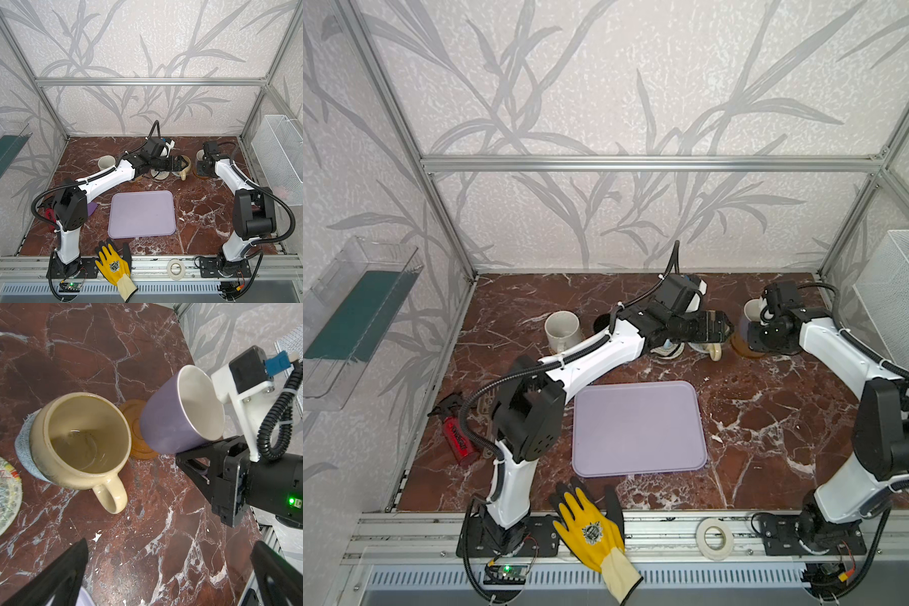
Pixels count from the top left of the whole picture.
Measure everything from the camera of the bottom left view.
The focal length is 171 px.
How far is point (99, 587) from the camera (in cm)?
23.3
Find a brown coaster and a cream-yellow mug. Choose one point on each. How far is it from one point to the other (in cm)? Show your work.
Brown coaster: pixel (134, 423), depth: about 31.2 cm
Cream-yellow mug: pixel (79, 445), depth: about 24.7 cm
Difference across the image: about 7.7 cm
Depth difference = 31.2 - 24.7 = 6.5 cm
Distance = sqrt(difference across the image^2 + depth difference^2) = sqrt(7.7^2 + 6.5^2) = 10.1 cm
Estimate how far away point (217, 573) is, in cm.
37.5
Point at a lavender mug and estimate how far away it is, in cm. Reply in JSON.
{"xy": [166, 426], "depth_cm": 19.7}
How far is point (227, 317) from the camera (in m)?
0.467
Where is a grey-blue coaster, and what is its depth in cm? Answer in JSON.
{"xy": [23, 450], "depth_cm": 20.7}
